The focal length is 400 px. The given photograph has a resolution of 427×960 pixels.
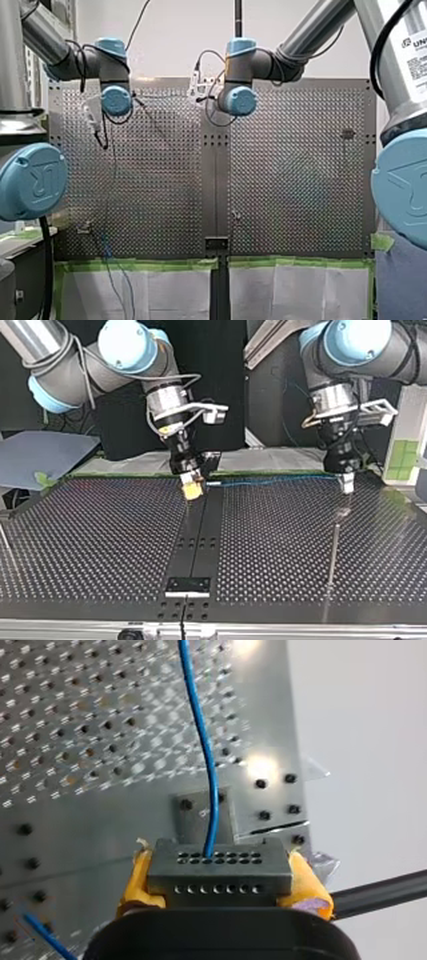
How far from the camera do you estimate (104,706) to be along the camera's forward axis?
348 millimetres

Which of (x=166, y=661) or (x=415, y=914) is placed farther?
(x=415, y=914)

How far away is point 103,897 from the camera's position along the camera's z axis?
360 mm

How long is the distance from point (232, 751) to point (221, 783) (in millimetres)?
31

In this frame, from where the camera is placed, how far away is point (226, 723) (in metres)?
0.37

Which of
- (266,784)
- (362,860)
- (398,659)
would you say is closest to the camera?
(266,784)

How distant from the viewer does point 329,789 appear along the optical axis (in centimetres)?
41.5

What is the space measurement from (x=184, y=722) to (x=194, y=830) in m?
0.10

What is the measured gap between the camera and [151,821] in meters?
0.36

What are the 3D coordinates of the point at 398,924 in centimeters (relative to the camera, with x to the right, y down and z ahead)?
(20.5, 13.9, 44.5)

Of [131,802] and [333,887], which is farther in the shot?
[333,887]

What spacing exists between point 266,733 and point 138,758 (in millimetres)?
120

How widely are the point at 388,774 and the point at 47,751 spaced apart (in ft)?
1.11

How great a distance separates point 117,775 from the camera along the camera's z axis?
1.163 feet

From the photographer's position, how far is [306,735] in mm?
400

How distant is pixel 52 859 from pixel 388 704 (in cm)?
35.8

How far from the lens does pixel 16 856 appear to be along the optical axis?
34.4 centimetres

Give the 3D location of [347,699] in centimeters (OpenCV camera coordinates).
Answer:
(13.4, -10.0, 40.6)

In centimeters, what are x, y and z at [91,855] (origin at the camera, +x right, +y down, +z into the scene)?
(-10.8, 4.9, 35.5)

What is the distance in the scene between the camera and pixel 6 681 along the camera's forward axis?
0.33 meters

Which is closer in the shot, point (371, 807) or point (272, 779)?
point (272, 779)

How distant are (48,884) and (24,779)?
0.306ft

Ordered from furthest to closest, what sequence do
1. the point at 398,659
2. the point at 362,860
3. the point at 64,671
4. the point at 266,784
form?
the point at 362,860 → the point at 398,659 → the point at 266,784 → the point at 64,671
